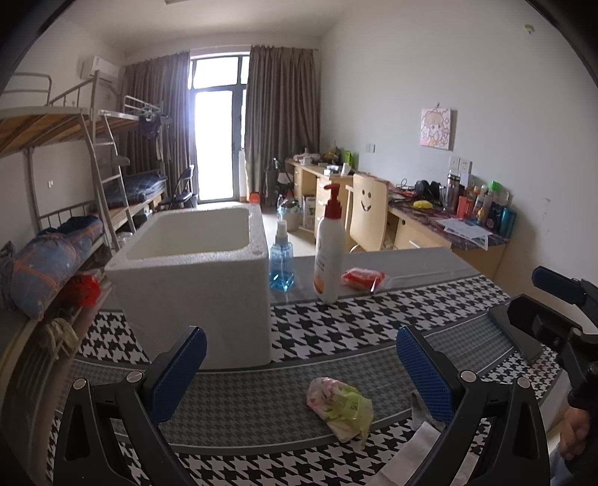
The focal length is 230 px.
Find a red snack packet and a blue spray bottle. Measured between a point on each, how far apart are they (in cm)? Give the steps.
Red snack packet: pixel (363, 279), depth ≈ 42.6 cm
Blue spray bottle: pixel (281, 258), depth ≈ 39.2 cm
Gap in the image plane ≈ 15.6 cm
Depth gap = 42.6 − 39.2 = 3.4 cm
Straight-line distance = √(gap in the image plane² + depth gap²) = √(15.6² + 3.4²) = 16.0 cm
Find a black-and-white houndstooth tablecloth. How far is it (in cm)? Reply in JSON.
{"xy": [336, 325], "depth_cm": 34.5}
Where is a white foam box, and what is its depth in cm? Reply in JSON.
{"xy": [198, 280], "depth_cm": 19.2}
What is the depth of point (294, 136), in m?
3.32
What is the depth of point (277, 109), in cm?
304.5
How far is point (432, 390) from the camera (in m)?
0.07
